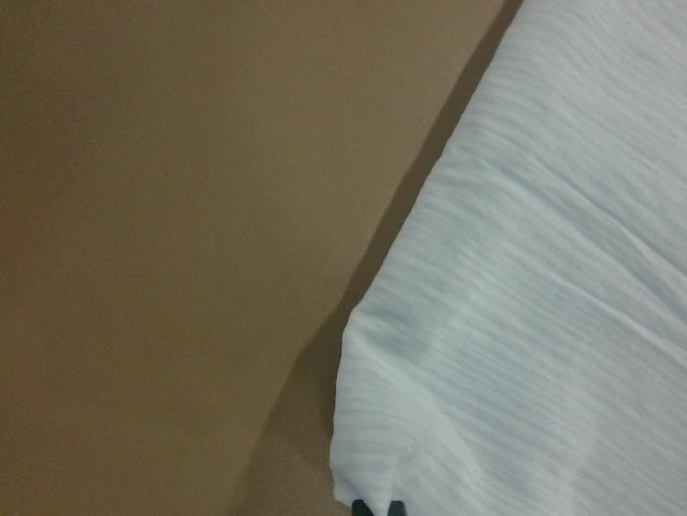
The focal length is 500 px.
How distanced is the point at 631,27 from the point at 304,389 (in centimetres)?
19.4

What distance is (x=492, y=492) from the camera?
0.185 metres

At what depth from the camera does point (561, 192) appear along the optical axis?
0.192 meters

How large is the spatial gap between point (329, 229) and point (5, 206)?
11.1cm

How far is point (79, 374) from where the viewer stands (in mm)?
171

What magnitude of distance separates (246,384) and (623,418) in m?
0.147

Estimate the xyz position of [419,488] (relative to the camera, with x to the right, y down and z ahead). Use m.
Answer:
(0.025, 0.076, 0.167)

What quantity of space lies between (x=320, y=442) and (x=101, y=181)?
0.395 ft

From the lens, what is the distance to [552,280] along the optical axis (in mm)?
192

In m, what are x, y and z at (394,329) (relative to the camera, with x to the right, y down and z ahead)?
(0.018, 0.025, 0.181)

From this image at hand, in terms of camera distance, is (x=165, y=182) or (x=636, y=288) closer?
(x=165, y=182)

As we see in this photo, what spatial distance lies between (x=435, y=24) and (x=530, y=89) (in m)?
0.044

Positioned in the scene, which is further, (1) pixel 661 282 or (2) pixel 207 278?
(1) pixel 661 282

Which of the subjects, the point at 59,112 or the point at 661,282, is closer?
the point at 59,112

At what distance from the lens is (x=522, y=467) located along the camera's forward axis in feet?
0.616

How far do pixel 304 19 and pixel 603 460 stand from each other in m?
0.203

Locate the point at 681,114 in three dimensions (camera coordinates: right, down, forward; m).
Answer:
(0.138, -0.060, 0.203)

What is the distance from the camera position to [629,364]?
19.7 centimetres

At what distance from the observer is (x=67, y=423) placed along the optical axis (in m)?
0.170

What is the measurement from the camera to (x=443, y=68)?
0.192 meters

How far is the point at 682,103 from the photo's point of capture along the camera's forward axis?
20.3cm
